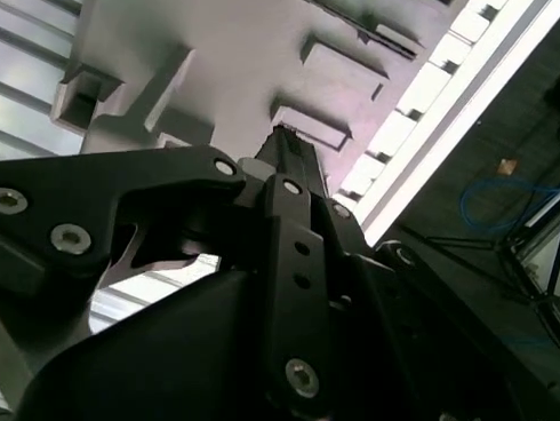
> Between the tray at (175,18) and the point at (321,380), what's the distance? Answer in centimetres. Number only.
26.9
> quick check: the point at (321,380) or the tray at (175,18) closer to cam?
point at (321,380)
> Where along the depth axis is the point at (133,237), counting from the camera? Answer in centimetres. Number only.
10.3
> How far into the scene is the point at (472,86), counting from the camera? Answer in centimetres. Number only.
31.7
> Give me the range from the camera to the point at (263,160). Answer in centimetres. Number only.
15.7
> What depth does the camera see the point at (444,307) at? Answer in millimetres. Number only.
111
